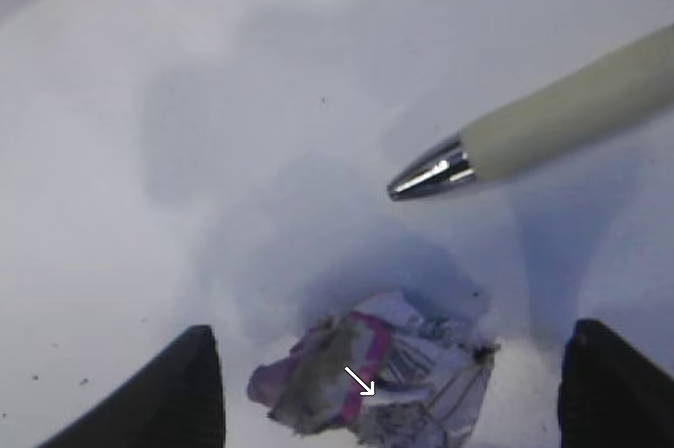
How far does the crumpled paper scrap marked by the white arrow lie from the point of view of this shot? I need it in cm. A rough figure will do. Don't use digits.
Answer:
Eleven centimetres
